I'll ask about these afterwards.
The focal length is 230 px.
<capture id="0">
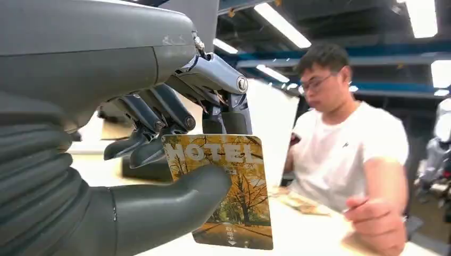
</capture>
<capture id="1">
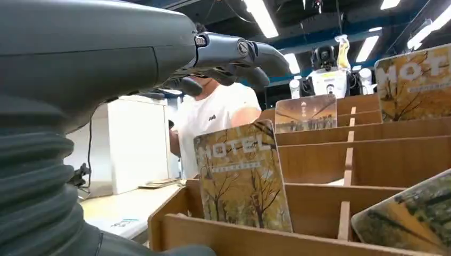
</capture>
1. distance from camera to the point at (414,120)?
5.4in.
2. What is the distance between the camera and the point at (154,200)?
17.8in.
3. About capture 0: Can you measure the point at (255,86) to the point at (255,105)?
1.6in.
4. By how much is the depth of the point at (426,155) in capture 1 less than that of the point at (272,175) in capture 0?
19.0in.
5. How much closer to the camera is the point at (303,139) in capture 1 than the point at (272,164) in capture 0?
16.8in.
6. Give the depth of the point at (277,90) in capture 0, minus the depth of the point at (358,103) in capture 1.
13.7in.
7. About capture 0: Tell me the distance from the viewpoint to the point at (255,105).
19.8in.
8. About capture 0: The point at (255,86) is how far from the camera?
19.3in.
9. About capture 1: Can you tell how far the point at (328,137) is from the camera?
6.3in.
